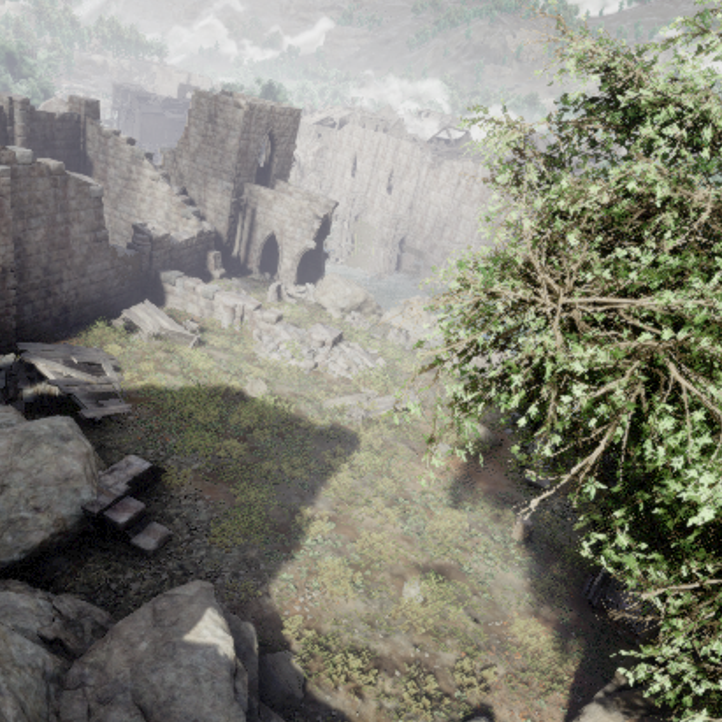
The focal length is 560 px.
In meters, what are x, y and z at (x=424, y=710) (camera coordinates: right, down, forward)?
(1.15, 6.56, 10.36)

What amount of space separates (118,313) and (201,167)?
1417cm

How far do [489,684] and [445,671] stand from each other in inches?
35.0

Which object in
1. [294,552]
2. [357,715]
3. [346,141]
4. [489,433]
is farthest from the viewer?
[346,141]

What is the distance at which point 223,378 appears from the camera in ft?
70.6

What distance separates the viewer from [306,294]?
34.6 metres

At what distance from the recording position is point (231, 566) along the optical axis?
1278 centimetres

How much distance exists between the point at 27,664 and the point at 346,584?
7018mm

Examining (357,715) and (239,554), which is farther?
(239,554)

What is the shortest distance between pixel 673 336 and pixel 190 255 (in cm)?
2845

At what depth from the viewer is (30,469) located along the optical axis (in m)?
12.2

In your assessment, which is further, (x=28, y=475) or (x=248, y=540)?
(x=248, y=540)

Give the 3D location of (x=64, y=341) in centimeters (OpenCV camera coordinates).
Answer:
(-1225, -79, 2180)

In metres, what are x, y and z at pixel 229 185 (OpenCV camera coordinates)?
(-8.32, -10.82, 34.82)

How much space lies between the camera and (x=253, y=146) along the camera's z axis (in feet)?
115

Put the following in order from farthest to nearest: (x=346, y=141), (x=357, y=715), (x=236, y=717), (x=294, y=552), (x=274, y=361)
(x=346, y=141) → (x=274, y=361) → (x=294, y=552) → (x=357, y=715) → (x=236, y=717)

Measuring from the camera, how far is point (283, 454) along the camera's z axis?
17.5 metres

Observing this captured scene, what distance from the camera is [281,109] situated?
1422 inches

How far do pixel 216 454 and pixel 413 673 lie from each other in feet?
27.6

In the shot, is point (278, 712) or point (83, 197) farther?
point (83, 197)

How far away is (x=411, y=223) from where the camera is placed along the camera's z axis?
206 ft

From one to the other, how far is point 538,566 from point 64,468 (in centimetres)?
1238

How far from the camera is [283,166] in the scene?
38.6m
